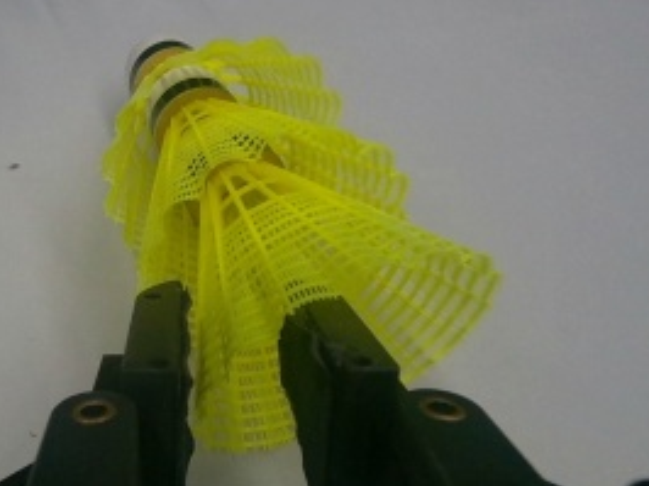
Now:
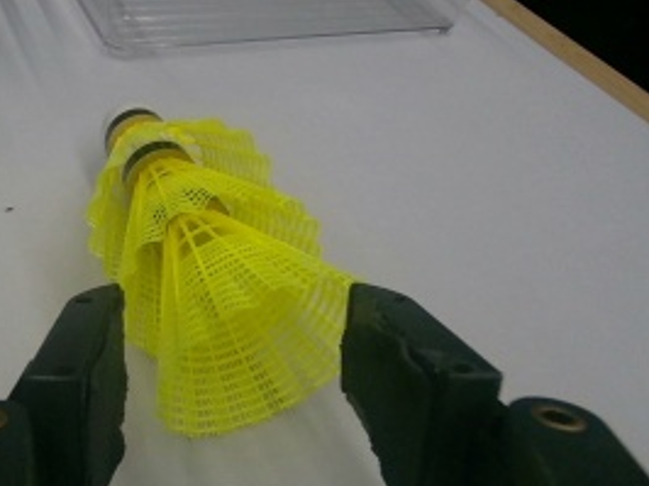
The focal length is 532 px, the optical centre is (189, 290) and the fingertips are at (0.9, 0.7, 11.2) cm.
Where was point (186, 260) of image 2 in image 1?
[233, 226]
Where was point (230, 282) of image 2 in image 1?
[299, 258]
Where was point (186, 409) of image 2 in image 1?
[229, 417]
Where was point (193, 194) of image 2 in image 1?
[243, 137]
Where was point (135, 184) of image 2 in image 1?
[165, 130]
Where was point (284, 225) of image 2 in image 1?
[356, 185]
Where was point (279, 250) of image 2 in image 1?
[364, 214]
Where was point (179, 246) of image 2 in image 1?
[222, 209]
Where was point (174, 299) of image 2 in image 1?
[218, 278]
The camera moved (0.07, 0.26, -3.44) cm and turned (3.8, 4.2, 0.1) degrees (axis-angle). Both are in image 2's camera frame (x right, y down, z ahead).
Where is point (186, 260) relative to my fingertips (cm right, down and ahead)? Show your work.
Same point in image 1: (233, 226)
Lens distortion: small
With the camera's turn undone = (233, 226) rotated by (-3.8, -4.2, -0.1) degrees = (194, 262)
Parallax in x = 194 − 186 = 8 px, too small to triangulate
Estimated depth ≈ 14.2 cm
Right of the camera = (x − centre x) × depth ÷ focal length = (186 − 189) × 14.2 ÷ 532 = -0.1 cm
Down from the camera = (y − centre y) × depth ÷ focal length = (260 − 290) × 14.2 ÷ 532 = -0.8 cm
Offset = (right, down, depth) − fingertips = (-0.1, -0.8, 14.2) − (0.9, 0.7, 11.2) = (-1.0, -1.5, 3.0) cm
Between the fingers? no
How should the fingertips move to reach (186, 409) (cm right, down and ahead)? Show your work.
Same point in image 1: (229, 417)
Lens distortion: small
With the camera's turn undone = (229, 417) rotated by (-3.8, -4.2, -0.1) degrees = (191, 455)
Parallax in y = 455 − 409 = 46 px
Pixels from centre = 455 − 290 = 165 px
Depth = (focal length × move down − pixels from centre × move ahead) ÷ parallax = (532 × 0.26 − 165 × (-3.44)) ÷ 46 = (138.32 − (-567.6)) ÷ 46 = 705.92 ÷ 46 = 15.3 cm
Right of the camera = (x − centre x) × depth ÷ focal length = (186 − 189) × 15.3 ÷ 532 = -0.1 cm
Down from the camera = (y − centre y) × depth ÷ focal length = (409 − 290) × 15.3 ÷ 532 = 3.4 cm
Offset = (right, down, depth) − fingertips = (-0.1, 3.4, 15.3) − (0.9, 0.7, 11.2) = (-1.0, 2.7, 4.1) cm
Between the fingers? no
